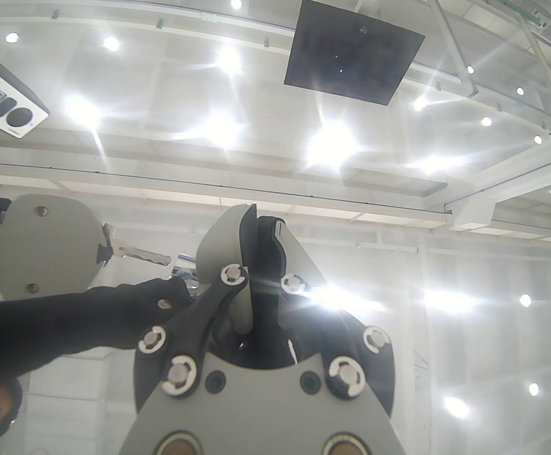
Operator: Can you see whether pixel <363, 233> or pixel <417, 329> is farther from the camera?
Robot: pixel <363, 233>
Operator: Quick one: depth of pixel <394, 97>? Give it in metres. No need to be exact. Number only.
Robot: 4.5
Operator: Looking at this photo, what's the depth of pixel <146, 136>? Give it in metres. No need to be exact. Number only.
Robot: 4.5
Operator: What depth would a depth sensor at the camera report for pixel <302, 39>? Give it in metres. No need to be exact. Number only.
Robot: 3.0
